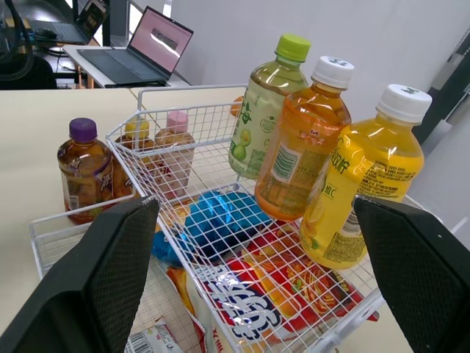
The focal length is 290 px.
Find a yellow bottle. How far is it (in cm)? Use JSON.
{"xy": [376, 161], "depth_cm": 19.2}
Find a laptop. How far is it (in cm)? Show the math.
Pixel: (158, 42)
Edge pixels: (106, 76), (185, 27)
Size in pixels = √((185 - 106)² + (76 - 27)²) = 93 px
Real size ≈ 34.1 cm
Distance = focal length × real size / size in pixels = 290 × 34.1 / 93 = 106.3 cm
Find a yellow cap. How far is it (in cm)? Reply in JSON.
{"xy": [144, 132], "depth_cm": 32.0}
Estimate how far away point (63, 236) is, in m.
0.37
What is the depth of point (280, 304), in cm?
27.5
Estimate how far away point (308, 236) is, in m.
0.26
